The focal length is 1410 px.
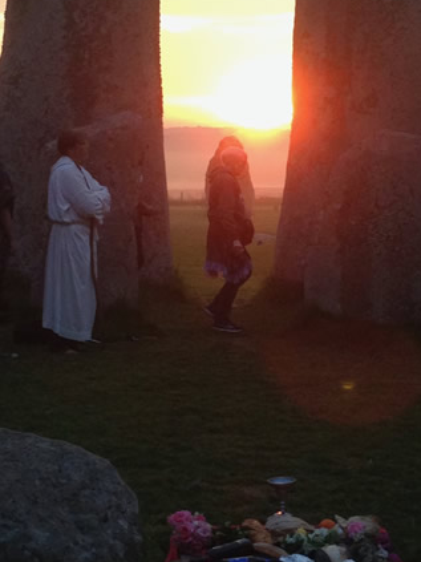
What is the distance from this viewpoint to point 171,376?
10.8 m

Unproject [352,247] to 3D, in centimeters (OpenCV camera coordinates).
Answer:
(126, -29, 1238)

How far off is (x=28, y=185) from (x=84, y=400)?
5.72 meters

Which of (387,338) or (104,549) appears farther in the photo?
(387,338)

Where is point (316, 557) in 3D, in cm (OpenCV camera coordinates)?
(46, 120, 611)

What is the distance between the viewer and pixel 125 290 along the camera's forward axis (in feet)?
42.2

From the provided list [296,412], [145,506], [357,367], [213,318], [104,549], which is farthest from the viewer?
[213,318]

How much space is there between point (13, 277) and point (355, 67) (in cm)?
435

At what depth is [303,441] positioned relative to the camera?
342 inches

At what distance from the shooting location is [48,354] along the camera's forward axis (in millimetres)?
11721

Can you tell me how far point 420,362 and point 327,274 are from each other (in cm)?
136

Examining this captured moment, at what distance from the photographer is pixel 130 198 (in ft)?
41.6

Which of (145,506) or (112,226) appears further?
(112,226)

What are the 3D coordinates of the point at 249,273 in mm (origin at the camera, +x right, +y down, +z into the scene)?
(353, -73, 12865)

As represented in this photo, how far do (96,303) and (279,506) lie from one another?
5302 millimetres

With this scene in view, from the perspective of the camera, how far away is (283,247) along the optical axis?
50.6 feet

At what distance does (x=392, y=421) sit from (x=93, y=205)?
353 centimetres

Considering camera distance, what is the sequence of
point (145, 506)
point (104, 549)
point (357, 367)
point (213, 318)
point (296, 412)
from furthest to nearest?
point (213, 318) > point (357, 367) > point (296, 412) > point (145, 506) > point (104, 549)

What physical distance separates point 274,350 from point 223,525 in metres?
5.60

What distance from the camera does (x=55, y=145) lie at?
1300cm

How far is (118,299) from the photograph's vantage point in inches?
506

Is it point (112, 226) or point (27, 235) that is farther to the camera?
point (27, 235)

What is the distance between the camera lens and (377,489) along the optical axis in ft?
24.6
